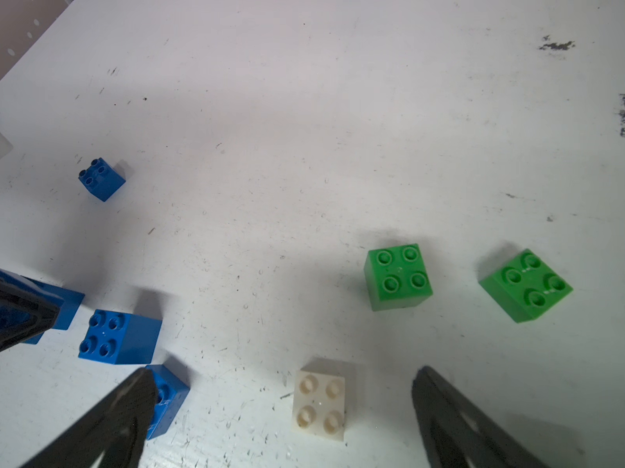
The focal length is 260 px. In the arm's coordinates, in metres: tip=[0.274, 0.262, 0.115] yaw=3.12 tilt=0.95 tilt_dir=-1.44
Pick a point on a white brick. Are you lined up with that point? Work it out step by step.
White brick: pixel (319, 399)
Where the gripper would land, going straight down: (312, 378)
Offset right in the picture: about 0.004 m
Offset up in the picture: about -0.011 m
Picture right, in the arm's axes = (cos(yaw), sin(yaw)) = (cos(3.12), sin(3.12)) = (-1.000, 0.022)
Picture up, in the arm's axes = (-sin(yaw), cos(yaw)) = (-0.022, -1.000)
Move = offset right * picture right + offset up * picture up = 0.004 * (-1.000, 0.022) + (-0.011) * (-0.022, -1.000) = (-0.004, 0.011) m
Goal = tip + move = (0.274, 0.262) + (-0.004, 0.011) = (0.270, 0.273) m
Distance to move = sqrt((-0.004)^2 + 0.011^2) = 0.012 m
Lined up (within 0.02 m)? 0.012 < 0.02, so yes
